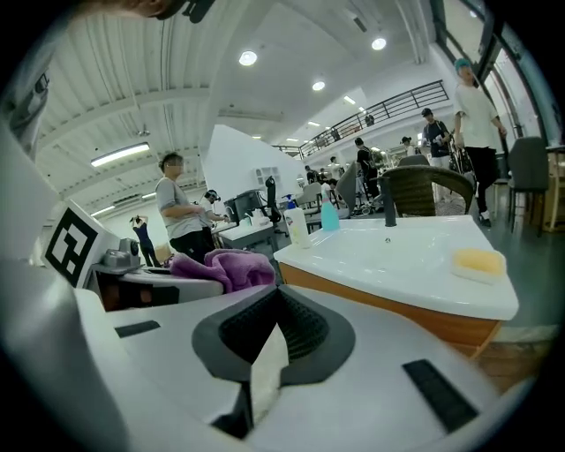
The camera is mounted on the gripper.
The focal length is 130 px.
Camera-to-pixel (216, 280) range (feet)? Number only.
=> 0.4
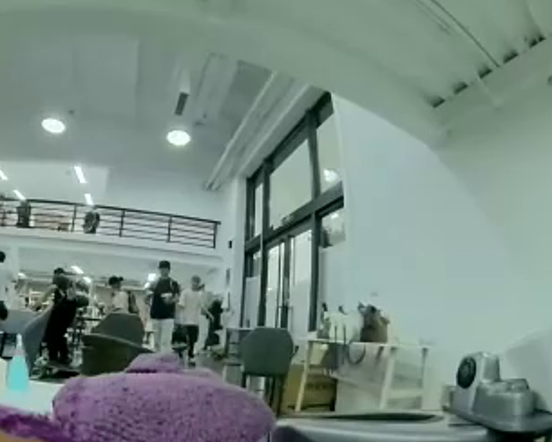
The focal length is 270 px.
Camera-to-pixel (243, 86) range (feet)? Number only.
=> 16.1
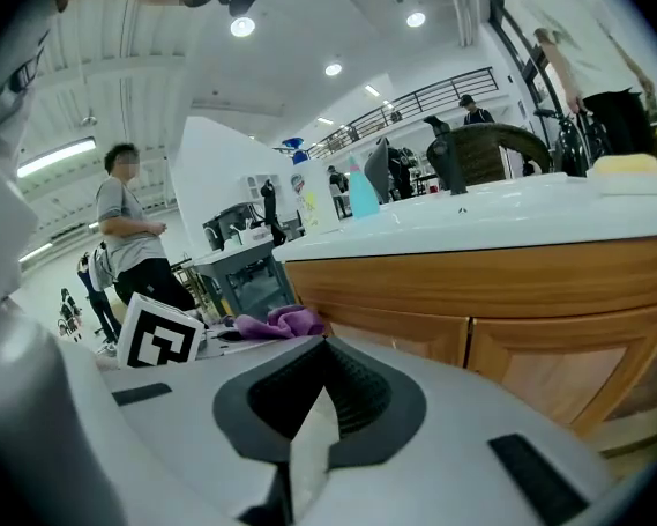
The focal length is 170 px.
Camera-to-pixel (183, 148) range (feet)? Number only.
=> 7.2
